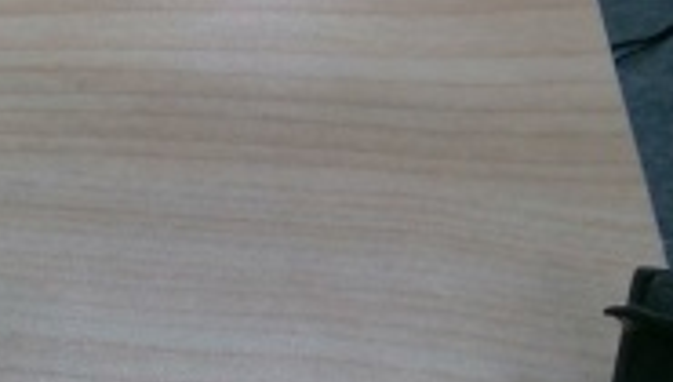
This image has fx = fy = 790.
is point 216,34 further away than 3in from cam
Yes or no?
yes
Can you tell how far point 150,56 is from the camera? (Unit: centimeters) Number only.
12.8
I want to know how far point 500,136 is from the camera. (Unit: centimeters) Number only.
13.3
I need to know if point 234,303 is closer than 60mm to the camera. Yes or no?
no
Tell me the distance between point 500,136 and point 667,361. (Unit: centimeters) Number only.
5.5
